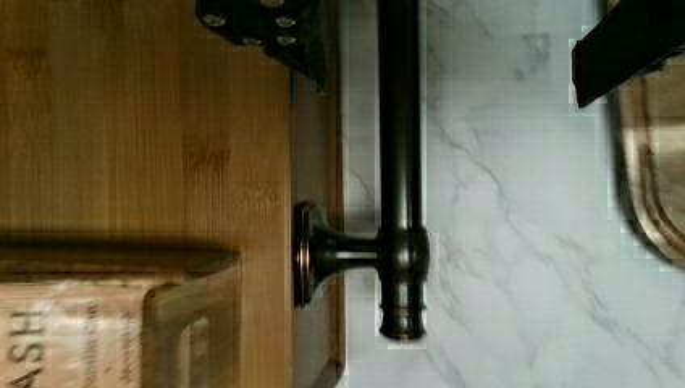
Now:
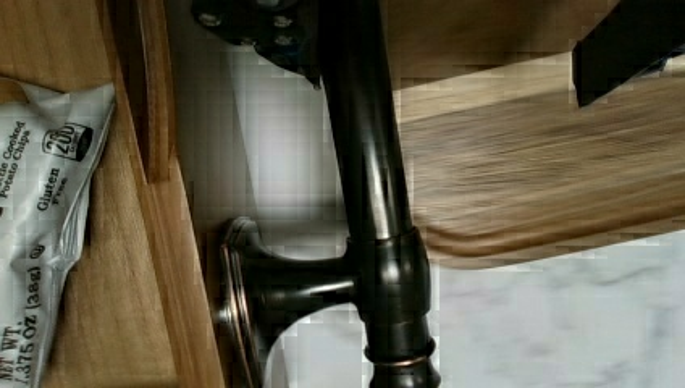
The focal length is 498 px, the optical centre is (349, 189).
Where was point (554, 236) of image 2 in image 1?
out of view
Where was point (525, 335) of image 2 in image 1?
out of view
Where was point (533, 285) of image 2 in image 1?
out of view
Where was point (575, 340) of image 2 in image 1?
out of view
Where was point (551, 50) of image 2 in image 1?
out of view
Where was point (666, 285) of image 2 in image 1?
out of view
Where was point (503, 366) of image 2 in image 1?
out of view
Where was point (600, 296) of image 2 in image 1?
out of view
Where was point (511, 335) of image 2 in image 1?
out of view
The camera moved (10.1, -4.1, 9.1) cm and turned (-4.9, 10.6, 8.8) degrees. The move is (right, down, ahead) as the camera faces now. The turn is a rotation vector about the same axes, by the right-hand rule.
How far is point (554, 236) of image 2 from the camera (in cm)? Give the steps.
Match in image 1: out of view, so can't triangulate
Depth by eye: about 23.3 cm
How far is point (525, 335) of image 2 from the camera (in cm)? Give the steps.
Match in image 1: out of view, so can't triangulate
Depth by eye: about 25.2 cm
